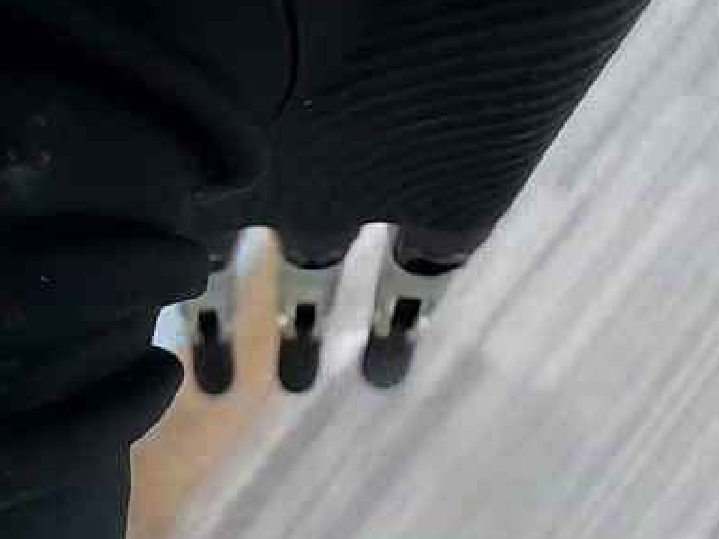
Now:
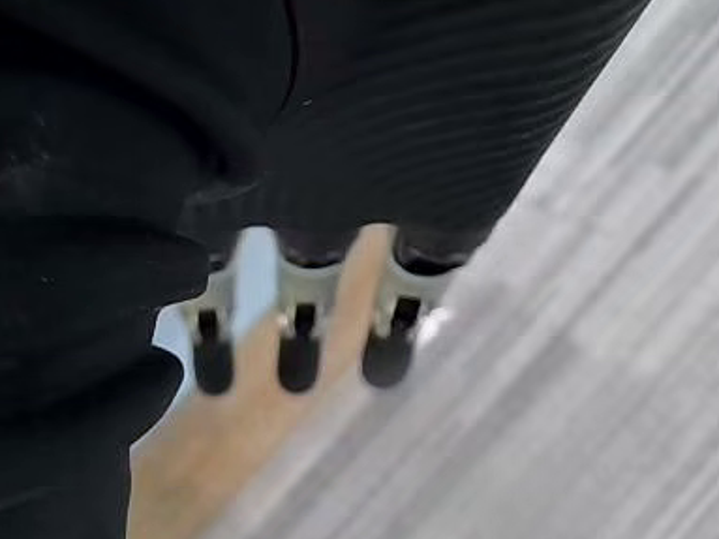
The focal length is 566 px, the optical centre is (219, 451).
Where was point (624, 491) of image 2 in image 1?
[536, 497]
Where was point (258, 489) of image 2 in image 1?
[200, 510]
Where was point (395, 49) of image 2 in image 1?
on the gripper
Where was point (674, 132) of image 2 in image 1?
[573, 154]
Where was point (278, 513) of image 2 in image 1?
[220, 533]
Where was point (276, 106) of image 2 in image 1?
on the gripper
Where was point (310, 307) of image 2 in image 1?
on the gripper
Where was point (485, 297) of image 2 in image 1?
hidden
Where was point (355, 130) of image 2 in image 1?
on the gripper
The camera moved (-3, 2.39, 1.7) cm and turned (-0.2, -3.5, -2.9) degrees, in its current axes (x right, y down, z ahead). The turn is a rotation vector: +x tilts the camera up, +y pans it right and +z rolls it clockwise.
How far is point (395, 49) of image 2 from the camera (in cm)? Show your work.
In image 1: it moves with the camera, so can't triangulate
Depth by eye ≈ 5.7 cm
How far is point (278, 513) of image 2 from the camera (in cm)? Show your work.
In image 1: (220, 533)
Lens distortion: small
Without the rotation = (220, 533) rotated by (0.2, 3.5, 2.9) degrees = (250, 532)
Disparity in x = 250 - 278 = -28 px
Pixels from centre = 250 - 219 = 31 px
Depth = (focal length * move right - pixels from centre * move ahead) / disparity = (566 * (-3) - 31 * 1.7) / (-28) = (-1698 - 52.7) / (-28) = -1750.7 / (-28) = 62.5 cm
